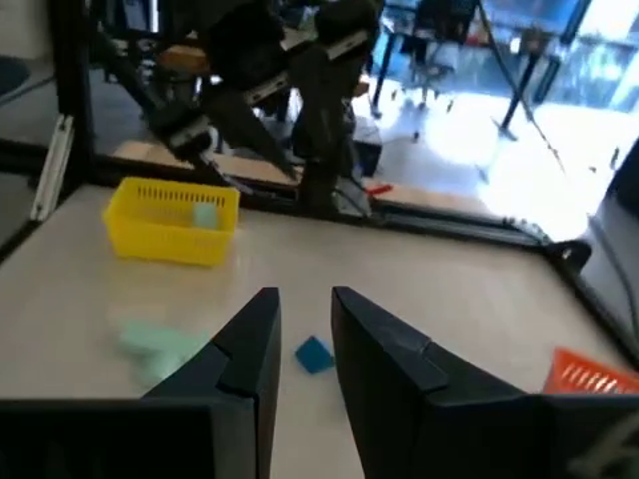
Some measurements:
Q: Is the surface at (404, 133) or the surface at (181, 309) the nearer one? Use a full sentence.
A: Of the two, the surface at (404, 133) and the surface at (181, 309), the one nearest the camera is the surface at (181, 309).
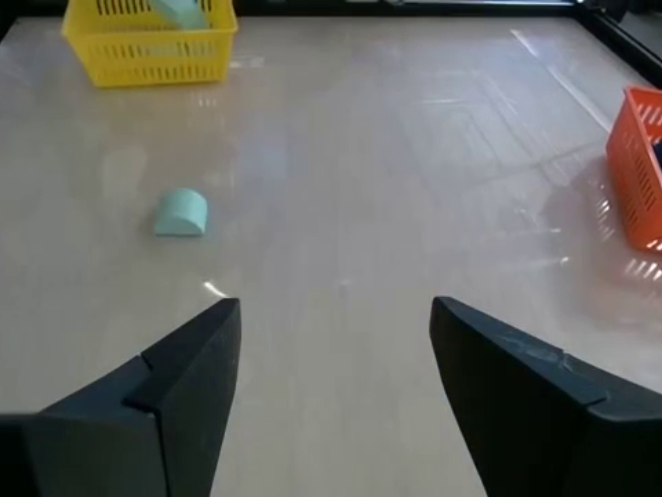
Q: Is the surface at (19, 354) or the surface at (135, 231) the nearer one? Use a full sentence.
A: Of the two, the surface at (19, 354) and the surface at (135, 231), the one nearest the camera is the surface at (19, 354).
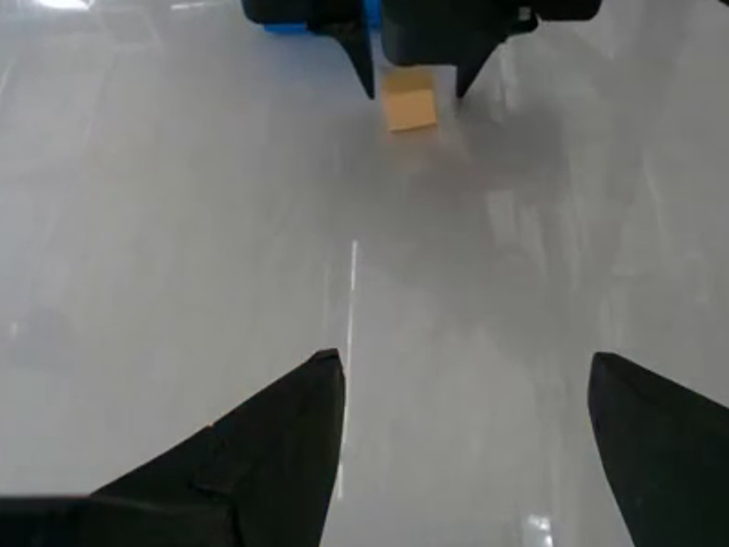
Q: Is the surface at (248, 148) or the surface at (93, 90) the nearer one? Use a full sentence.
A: Of the two, the surface at (248, 148) and the surface at (93, 90), the one nearest the camera is the surface at (248, 148).
